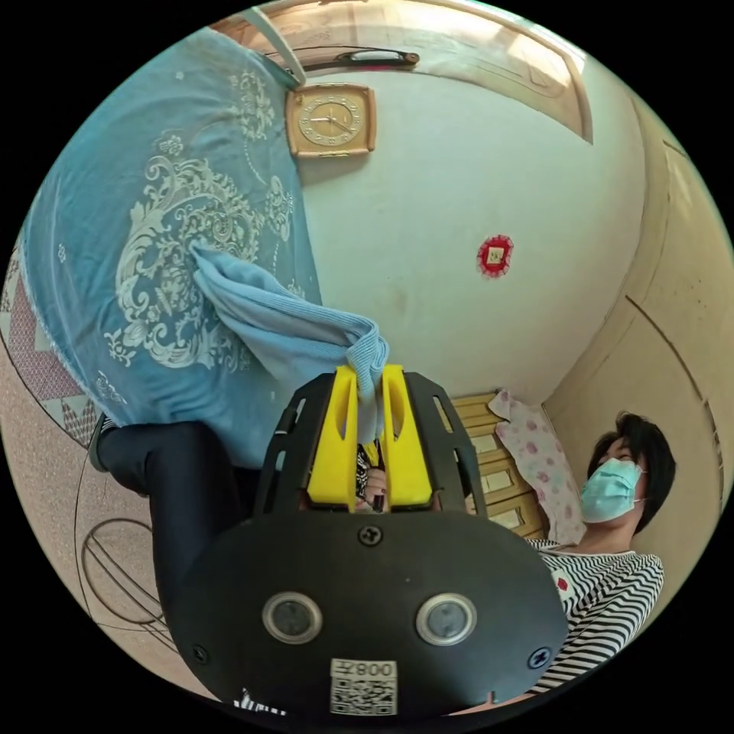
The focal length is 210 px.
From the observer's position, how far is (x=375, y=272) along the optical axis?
1.365m

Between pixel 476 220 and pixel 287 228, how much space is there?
3.807ft

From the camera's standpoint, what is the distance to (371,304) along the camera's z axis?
1.559m

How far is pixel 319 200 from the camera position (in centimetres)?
97.7

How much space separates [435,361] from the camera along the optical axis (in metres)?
2.078

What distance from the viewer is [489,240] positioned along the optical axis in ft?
3.862

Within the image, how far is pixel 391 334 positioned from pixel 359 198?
1075 mm

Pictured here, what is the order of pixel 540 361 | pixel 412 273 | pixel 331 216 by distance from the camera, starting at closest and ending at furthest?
pixel 331 216, pixel 412 273, pixel 540 361

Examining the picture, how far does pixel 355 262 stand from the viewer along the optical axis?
4.272 ft

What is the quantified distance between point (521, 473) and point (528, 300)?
1.790 meters

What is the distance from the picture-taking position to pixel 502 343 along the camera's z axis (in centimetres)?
192.4

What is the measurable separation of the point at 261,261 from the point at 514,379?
9.497 ft

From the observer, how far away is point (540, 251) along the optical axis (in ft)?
3.887

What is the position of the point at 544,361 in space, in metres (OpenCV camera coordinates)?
(2.219, -0.152, 2.158)

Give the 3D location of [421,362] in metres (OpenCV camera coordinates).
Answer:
(0.524, -0.105, 2.085)

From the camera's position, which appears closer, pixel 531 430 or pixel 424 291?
pixel 424 291

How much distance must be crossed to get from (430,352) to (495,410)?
49.26 inches

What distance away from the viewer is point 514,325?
174.5 centimetres

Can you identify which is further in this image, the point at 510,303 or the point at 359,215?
the point at 510,303

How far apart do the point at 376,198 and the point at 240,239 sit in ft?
3.095

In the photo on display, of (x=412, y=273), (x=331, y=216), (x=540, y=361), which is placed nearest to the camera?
(x=331, y=216)

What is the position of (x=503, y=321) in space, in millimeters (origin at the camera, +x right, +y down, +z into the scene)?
(1239, -477, 1710)

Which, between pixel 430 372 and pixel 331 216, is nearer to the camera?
pixel 331 216
